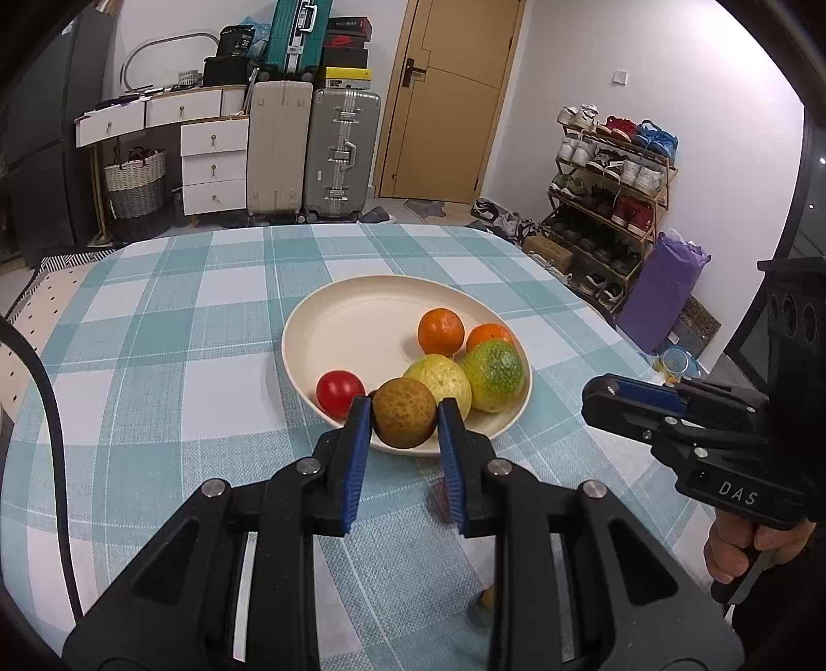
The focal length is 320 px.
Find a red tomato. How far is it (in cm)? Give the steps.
Position in the image: (336, 387)
Edges: (323, 409), (353, 374)
Span in the image = √((353 - 323)² + (409 - 374)²) = 46 px
Actual span ≈ 2.9 cm
Depth = focal length × actual span / span in the image = 320 × 2.9 / 46 = 20.2 cm
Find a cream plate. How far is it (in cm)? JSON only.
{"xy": [356, 324], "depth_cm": 28.1}
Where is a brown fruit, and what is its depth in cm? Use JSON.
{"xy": [402, 401], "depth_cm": 11.5}
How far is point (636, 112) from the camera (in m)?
1.098
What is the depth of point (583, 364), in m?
0.304
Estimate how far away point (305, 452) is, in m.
0.181
